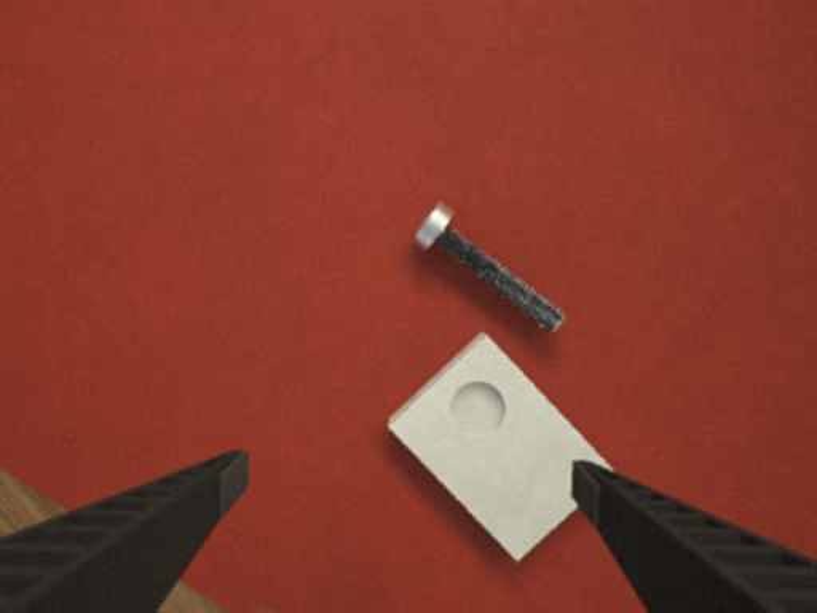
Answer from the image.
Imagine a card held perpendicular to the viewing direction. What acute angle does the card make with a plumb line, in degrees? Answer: 87 degrees
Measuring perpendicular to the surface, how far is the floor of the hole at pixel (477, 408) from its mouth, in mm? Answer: 5 mm
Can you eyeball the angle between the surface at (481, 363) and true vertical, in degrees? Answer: 90 degrees
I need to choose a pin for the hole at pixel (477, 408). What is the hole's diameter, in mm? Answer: 26 mm
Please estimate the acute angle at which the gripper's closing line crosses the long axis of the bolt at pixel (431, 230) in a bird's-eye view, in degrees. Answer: 36 degrees
